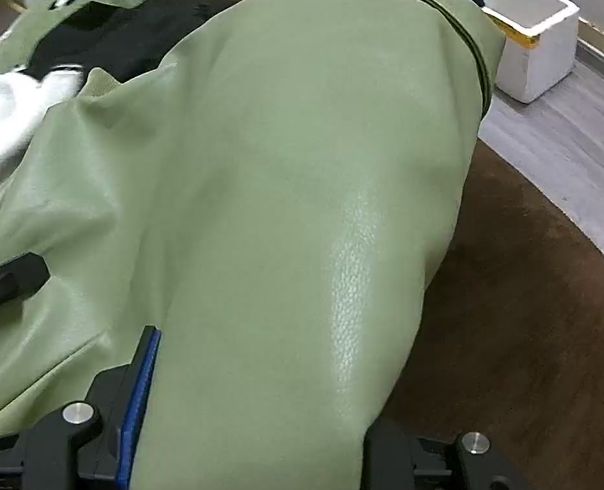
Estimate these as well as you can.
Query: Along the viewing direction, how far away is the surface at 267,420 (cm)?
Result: About 7 centimetres
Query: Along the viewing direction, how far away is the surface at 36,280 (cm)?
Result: About 15 centimetres
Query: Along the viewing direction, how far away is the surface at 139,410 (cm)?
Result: About 8 centimetres
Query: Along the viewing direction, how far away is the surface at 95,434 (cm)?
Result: About 7 centimetres
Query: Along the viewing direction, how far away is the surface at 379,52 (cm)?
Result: About 13 centimetres
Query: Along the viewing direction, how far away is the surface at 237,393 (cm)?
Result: About 7 centimetres
